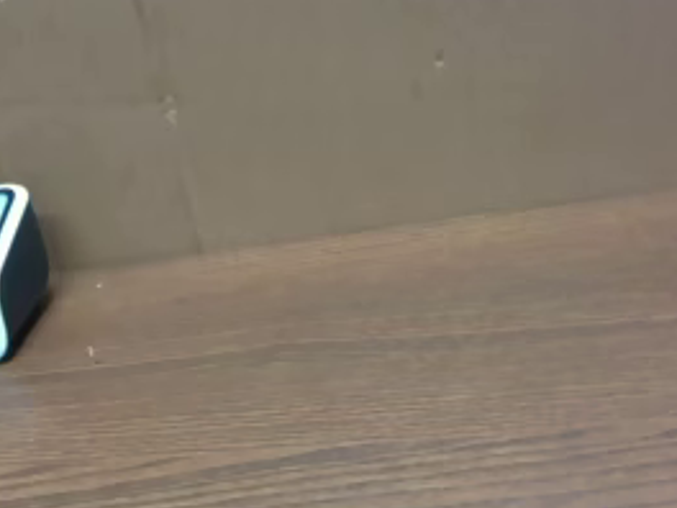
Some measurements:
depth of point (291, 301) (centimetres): 56.1
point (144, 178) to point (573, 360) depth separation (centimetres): 18.2
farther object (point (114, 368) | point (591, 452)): point (114, 368)
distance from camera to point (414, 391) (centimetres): 44.8
